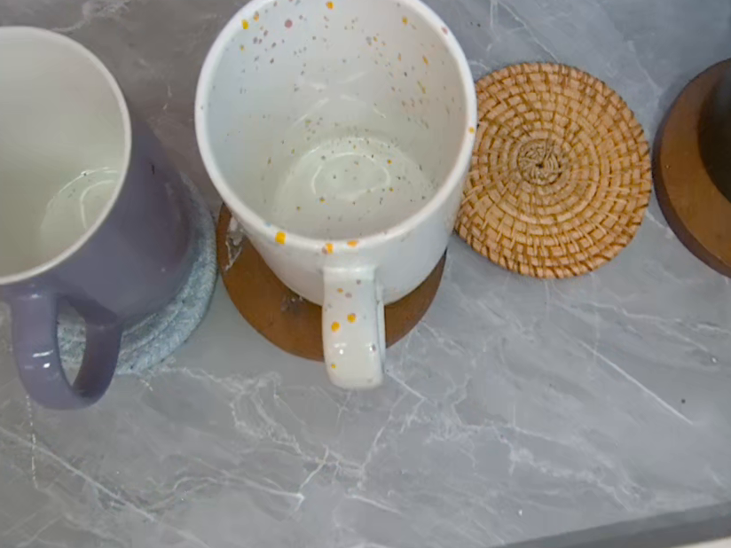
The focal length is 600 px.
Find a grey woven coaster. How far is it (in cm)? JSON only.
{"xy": [169, 329], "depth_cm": 27.9}
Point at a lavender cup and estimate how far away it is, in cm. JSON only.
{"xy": [19, 200], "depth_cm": 26.5}
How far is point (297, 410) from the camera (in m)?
0.28
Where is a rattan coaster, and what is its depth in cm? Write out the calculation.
Position in the image: (555, 169)
Edges: (542, 277), (575, 68)
Span in the image = sqrt((575 - 542)^2 + (277 - 68)^2) = 212 px
Real span ≈ 10.6 cm
Distance = focal length * real span / span in the image = 600 * 10.6 / 212 = 30.0 cm
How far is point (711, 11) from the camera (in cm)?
31.8
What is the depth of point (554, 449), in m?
0.28
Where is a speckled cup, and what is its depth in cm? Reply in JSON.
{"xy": [334, 134], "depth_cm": 27.7}
